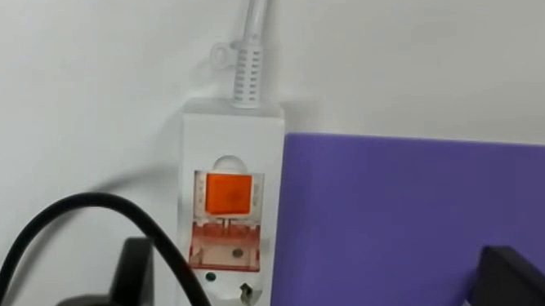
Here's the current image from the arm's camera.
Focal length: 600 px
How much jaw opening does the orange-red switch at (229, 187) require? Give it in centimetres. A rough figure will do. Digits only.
2
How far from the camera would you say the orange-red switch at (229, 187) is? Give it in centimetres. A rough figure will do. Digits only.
29
